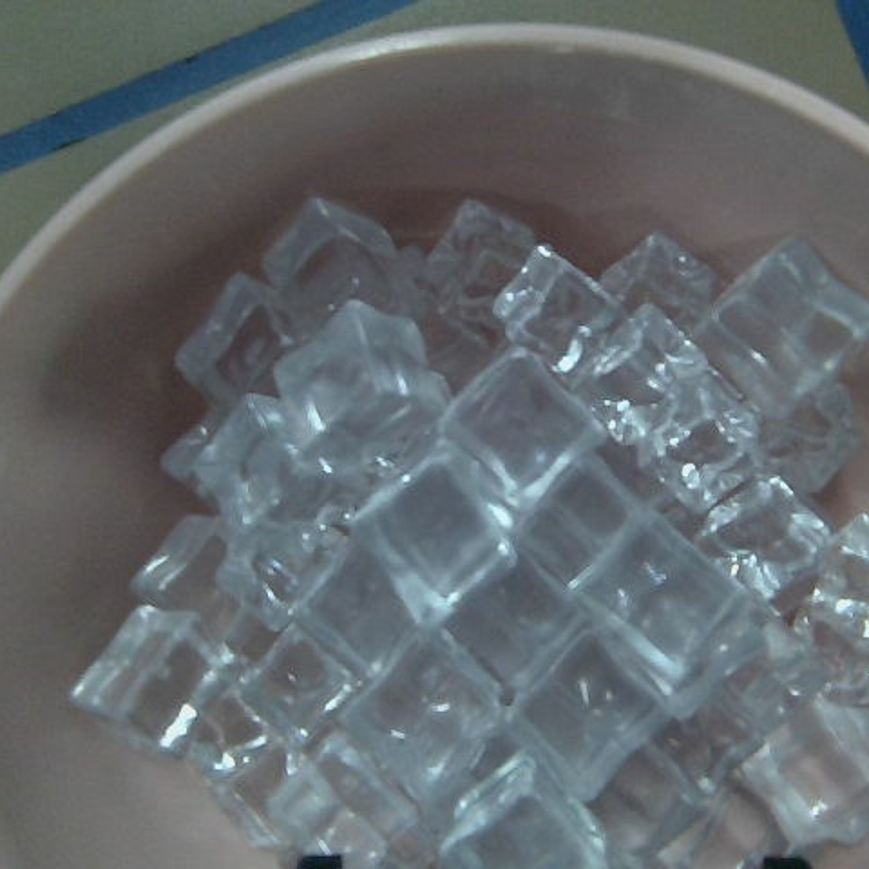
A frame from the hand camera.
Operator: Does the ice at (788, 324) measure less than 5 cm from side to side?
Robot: Yep
